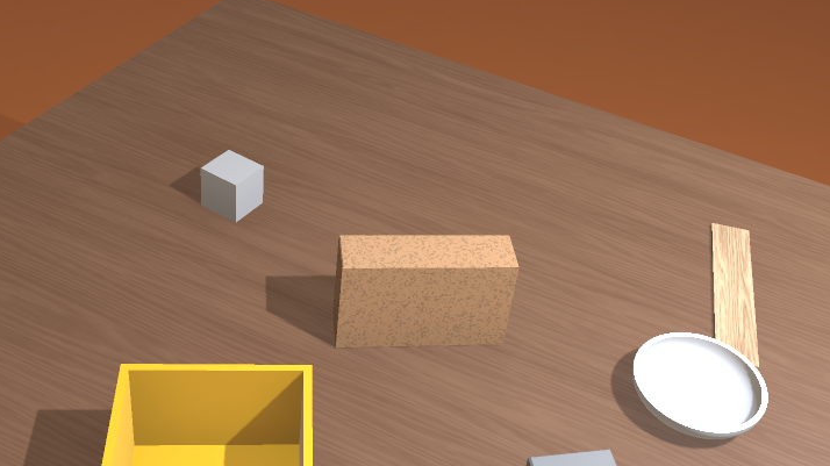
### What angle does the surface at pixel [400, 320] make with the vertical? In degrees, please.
0 deg

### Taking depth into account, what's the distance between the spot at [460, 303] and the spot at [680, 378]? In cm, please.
17.8 cm

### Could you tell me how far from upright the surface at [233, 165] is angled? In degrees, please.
90 deg

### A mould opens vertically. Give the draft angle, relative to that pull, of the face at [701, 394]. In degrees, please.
90 deg

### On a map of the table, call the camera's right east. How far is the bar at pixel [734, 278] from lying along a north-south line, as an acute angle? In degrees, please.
7 deg

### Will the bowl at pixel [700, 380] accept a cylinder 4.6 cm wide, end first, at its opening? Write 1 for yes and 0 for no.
1

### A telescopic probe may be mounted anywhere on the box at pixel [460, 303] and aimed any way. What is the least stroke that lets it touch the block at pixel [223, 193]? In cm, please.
13.6 cm

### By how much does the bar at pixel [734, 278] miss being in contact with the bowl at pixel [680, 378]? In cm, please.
1.4 cm

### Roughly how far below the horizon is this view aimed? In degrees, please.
39 deg

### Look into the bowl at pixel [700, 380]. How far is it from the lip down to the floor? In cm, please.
2.2 cm

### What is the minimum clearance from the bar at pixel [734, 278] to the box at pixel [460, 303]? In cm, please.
16.8 cm

